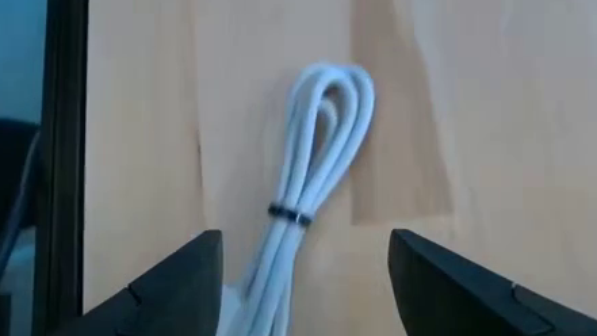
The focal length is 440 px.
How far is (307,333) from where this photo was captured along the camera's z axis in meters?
0.14

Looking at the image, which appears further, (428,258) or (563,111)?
(563,111)

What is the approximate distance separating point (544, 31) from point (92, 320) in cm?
14.8

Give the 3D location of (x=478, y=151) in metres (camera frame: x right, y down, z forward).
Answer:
(0.055, -0.005, 0.137)

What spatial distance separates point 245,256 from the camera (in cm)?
14.6

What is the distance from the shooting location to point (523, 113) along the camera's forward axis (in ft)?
0.45

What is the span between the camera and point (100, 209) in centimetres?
16.5

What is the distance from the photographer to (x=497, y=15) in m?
0.15

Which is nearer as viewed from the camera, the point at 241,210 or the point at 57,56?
the point at 241,210

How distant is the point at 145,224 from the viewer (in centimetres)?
15.8

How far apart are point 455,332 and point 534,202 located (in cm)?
7.0

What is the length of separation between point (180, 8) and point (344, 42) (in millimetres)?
72

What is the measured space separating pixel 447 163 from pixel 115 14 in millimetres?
150

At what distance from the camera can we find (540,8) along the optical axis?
5.66 inches

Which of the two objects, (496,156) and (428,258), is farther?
(496,156)

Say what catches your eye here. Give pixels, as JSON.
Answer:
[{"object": "cable", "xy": [295, 220]}]

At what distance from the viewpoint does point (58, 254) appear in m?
0.16

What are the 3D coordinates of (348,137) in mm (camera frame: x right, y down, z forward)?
(16, -10, 143)
